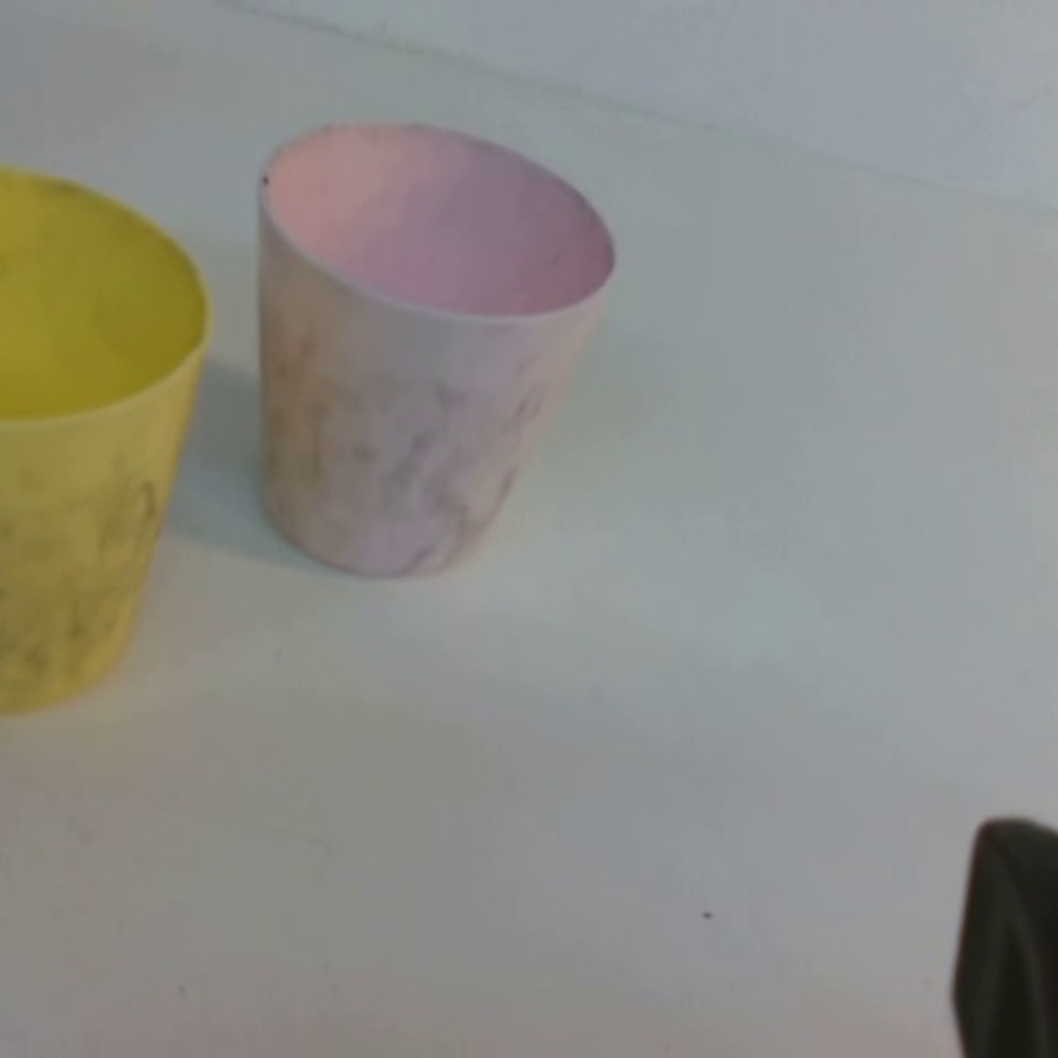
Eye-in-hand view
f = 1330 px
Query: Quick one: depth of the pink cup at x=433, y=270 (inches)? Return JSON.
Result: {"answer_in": 13}
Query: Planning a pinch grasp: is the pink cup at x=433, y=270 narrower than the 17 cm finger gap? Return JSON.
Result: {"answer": true}
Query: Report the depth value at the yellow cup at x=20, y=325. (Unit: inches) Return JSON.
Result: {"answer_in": 11}
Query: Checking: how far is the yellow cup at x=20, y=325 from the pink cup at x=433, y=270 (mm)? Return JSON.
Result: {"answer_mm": 101}
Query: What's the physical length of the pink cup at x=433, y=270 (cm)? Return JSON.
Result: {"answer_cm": 10}
